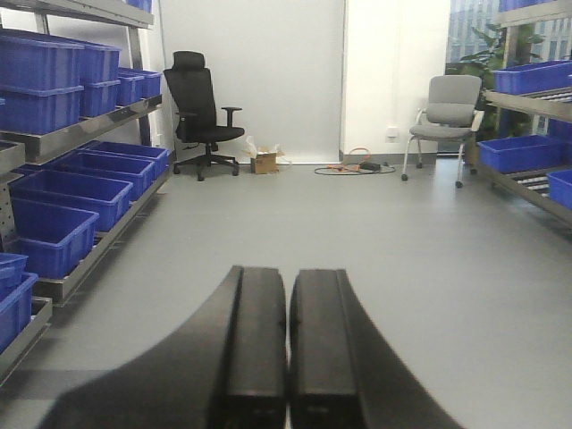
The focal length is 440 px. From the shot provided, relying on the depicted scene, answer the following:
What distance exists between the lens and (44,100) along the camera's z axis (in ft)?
4.566

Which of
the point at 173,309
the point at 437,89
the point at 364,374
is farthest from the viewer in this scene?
the point at 437,89

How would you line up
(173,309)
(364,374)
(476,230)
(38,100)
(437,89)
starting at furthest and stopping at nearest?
(437,89), (476,230), (173,309), (38,100), (364,374)

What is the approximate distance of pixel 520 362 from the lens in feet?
5.051

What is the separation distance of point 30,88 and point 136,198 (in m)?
1.352

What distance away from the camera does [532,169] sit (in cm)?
323.9

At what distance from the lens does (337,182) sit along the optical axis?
391.5 cm

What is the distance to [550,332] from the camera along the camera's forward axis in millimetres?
1694

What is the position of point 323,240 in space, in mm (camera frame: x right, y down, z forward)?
(291, 277, 2652)

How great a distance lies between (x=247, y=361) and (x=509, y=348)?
1.829 m

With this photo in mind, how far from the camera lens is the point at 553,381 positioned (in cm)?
143.9

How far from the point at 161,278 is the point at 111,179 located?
63.5cm

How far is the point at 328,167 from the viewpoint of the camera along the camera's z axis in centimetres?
441.8

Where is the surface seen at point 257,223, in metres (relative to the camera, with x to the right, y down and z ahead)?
(-0.121, 0.197, 2.977)

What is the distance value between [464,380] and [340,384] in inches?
64.01

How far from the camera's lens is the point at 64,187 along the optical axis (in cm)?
226.9

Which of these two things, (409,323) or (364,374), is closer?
(364,374)

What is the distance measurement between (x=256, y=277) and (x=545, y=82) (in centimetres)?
329.2

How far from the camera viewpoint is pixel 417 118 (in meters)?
4.216

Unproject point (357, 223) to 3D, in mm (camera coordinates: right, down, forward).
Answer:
(545, 193, 2922)

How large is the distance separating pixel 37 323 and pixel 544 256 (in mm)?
2368

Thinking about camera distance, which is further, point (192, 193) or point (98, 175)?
point (192, 193)
